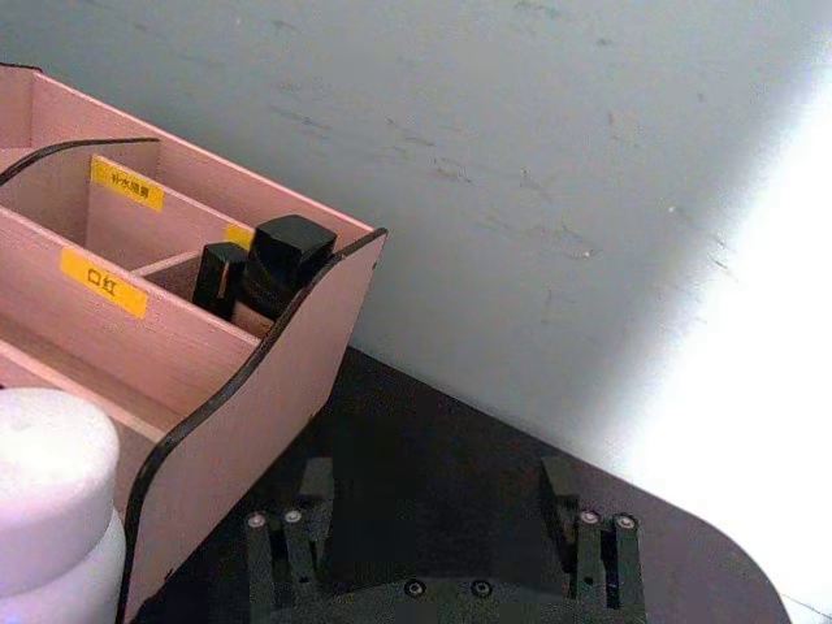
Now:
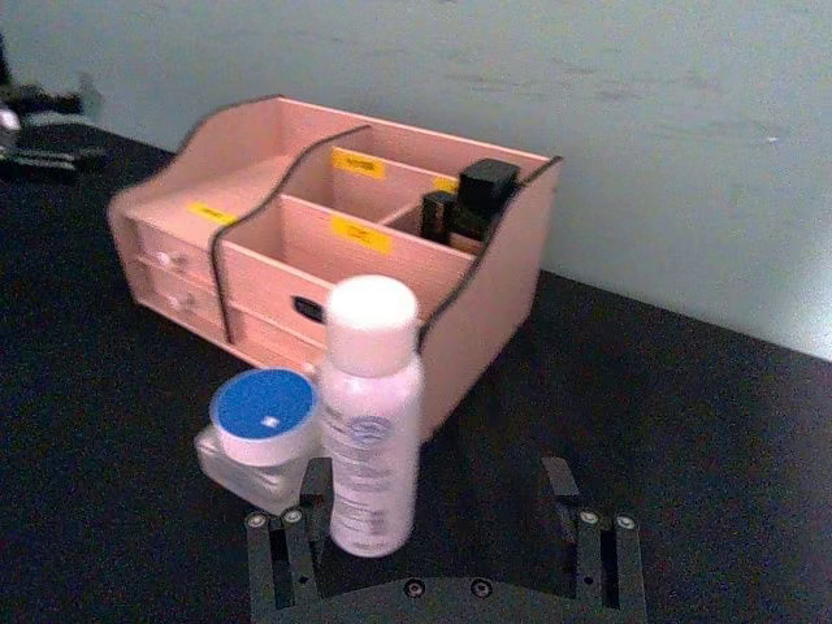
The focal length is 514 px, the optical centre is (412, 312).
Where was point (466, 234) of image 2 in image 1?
[255, 308]
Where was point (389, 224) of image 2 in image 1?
[150, 275]
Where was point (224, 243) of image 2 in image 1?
out of view
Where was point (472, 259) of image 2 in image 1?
[256, 344]
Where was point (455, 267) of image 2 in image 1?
[231, 351]
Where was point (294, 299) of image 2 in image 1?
out of view
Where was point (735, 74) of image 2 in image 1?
[562, 184]
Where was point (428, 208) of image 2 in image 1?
[207, 264]
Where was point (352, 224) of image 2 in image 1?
[93, 266]
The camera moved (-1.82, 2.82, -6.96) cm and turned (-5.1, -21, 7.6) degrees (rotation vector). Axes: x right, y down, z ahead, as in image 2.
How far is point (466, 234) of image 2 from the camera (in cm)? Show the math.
Same point in image 1: (255, 308)
Lens distortion: small
Without the rotation = (255, 308) rotated by (5.1, 21, -7.6) degrees = (445, 271)
Parallax in y = 271 - 234 = 37 px
Pixels from centre = 271 - 312 = -41 px
Depth = (focal length * move down - pixels from centre * move ahead) / parallax = (514 * 2.82 - (-41) * (-6.96)) / 37 = (1449.48 - 285.36) / 37 = 1164.12 / 37 = 31.5 cm
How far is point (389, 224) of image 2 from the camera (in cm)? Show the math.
Same point in image 1: (150, 275)
Lens distortion: small
Without the rotation = (150, 275) rotated by (5.1, 21, -7.6) degrees = (351, 255)
Parallax in x = 351 - 389 = -38 px
Pixels from centre = 351 - 412 = -61 px
Depth = (focal length * move right - pixels from centre * move ahead) / parallax = (514 * (-1.82) - (-61) * (-6.96)) / (-38) = (-935.48 - 424.56) / (-38) = -1360.04 / (-38) = 35.8 cm
